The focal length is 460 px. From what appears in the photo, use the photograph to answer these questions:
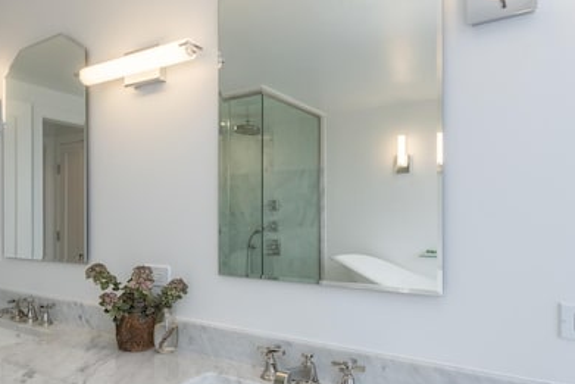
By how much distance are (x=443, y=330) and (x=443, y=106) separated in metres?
0.50

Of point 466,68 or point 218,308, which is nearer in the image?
point 466,68

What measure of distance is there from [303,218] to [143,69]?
0.75m

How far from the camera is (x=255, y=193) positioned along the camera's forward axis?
1.35 meters

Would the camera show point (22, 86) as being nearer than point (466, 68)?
No

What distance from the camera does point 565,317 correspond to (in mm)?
978

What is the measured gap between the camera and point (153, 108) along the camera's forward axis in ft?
5.12

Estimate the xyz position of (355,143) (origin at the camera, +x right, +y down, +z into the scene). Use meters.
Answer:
(0.16, -0.12, 1.19)

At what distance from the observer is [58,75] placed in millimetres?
1826

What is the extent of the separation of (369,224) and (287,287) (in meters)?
0.29

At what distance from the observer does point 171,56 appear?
56.6 inches

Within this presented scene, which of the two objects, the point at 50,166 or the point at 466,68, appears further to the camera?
the point at 50,166

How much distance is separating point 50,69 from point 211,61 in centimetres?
86

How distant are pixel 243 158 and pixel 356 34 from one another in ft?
1.46

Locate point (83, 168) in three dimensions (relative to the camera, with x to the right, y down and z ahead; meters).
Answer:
(-0.81, -0.09, 1.73)

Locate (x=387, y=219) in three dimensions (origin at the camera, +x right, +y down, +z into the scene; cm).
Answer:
(23, 7, 115)

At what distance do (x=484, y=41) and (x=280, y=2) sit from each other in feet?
1.81

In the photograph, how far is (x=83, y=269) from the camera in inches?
67.5

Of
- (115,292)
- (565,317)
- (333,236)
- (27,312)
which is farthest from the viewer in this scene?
(27,312)

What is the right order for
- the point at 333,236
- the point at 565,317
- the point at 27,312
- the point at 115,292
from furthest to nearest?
the point at 27,312 > the point at 115,292 > the point at 333,236 > the point at 565,317

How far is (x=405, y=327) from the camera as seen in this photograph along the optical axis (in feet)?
3.66

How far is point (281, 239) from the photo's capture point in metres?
1.30

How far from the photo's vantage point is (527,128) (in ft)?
3.39
